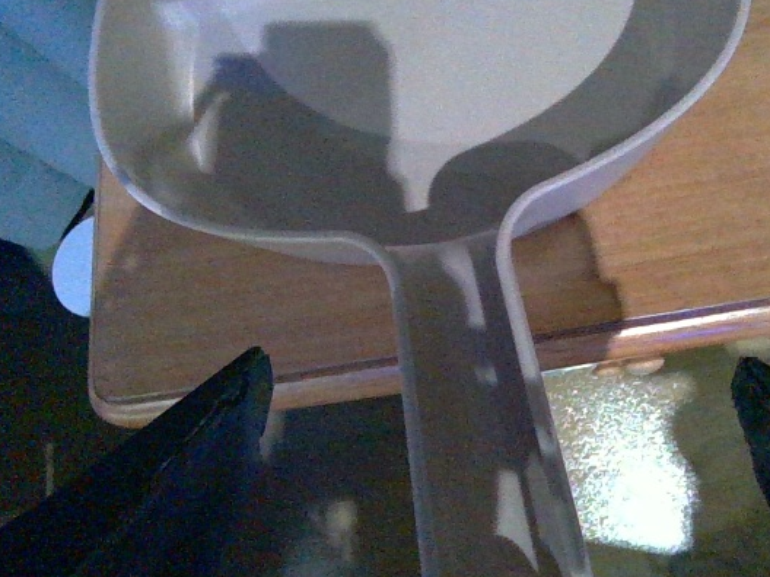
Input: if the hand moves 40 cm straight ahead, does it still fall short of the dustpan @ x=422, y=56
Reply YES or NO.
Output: NO
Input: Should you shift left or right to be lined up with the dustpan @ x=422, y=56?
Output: For the dustpan @ x=422, y=56, it's left.
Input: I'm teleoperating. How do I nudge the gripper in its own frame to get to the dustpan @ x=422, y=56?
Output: It's 2.0 cm to the left, 2.1 cm up and 16.3 cm forward in the gripper's frame.
